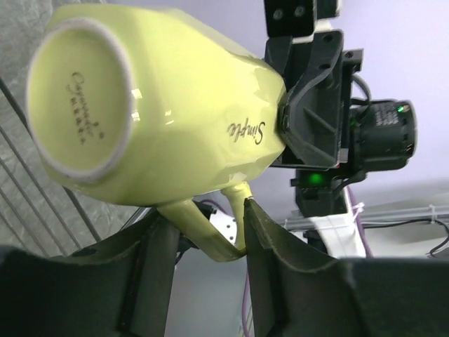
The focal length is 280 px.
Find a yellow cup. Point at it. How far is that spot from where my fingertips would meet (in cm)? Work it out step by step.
Where the fingertips would meet: pixel (212, 203), depth: about 14.9 cm
Yellow cup: pixel (151, 111), depth: about 7.7 cm
Ahead = object depth - fingertip depth = 7.7 - 14.9 = -7.2 cm
Right of the fingertips: about -1.4 cm
Down from the fingertips: about -3.4 cm
Total distance = sqrt(ahead^2 + right^2 + down^2) = sqrt((-7.2)^2 + (-1.4)^2 + (-3.4)^2) = 8.1 cm
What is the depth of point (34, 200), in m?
0.396
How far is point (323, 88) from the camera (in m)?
0.194
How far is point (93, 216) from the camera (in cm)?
47.5
